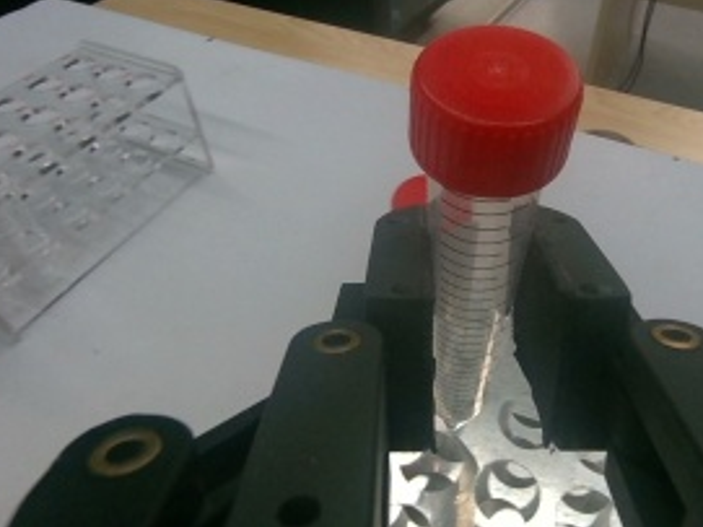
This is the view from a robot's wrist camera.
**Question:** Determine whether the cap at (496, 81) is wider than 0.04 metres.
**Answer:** nope

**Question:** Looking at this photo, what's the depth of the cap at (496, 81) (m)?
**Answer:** 0.061

